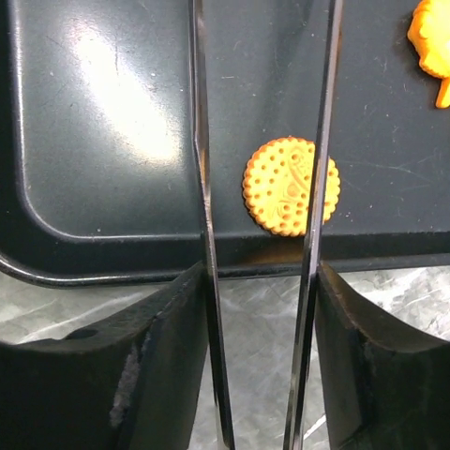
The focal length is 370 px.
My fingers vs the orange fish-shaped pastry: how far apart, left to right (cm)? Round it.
right by 9
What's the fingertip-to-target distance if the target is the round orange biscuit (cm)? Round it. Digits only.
5
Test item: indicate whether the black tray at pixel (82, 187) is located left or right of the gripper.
left
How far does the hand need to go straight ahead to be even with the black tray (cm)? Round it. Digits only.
3
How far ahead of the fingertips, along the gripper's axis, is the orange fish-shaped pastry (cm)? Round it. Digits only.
11
